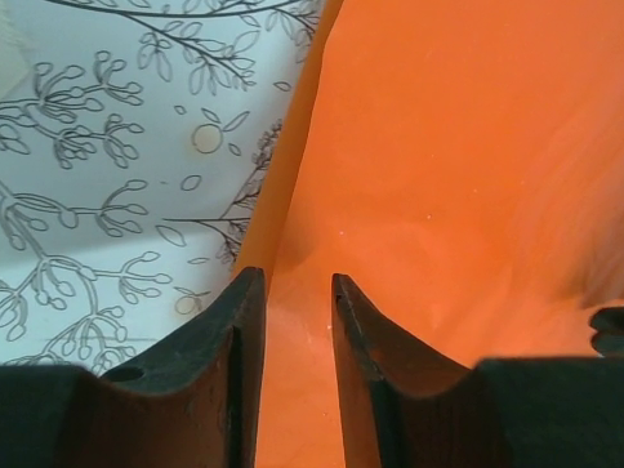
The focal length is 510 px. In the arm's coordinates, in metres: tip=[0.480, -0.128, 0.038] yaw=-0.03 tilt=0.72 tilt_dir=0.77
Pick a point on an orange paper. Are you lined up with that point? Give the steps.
Orange paper: pixel (508, 145)
Spot straight below the gripper: (262, 252)
Offset right in the image ≈ 0.114 m
Offset up in the image ≈ 0.022 m
Image right, in the arm's axes = (cos(yaw), sin(yaw)) = (cos(-0.03), sin(-0.03)) = (1.000, -0.030)
Image up, in the arm's axes = (-sin(yaw), cos(yaw)) = (0.030, 1.000)
Move = offset right × image right + offset up × image up = 0.114 × (1.000, -0.030) + 0.022 × (0.030, 1.000) = (0.115, 0.019) m
Target = tip + move = (0.480, -0.128) + (0.115, 0.019) = (0.595, -0.109) m
Distance to move = √(0.115² + 0.019²) = 0.117 m
Lined up (within 0.02 m)? 0.117 ≥ 0.02, so no
